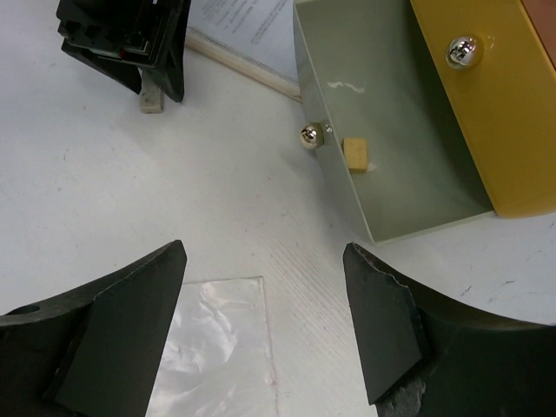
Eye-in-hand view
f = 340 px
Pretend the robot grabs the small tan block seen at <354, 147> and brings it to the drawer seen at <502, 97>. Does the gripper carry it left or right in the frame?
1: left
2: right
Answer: 2: right
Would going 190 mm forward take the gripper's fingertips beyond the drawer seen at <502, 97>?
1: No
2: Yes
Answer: 2: Yes
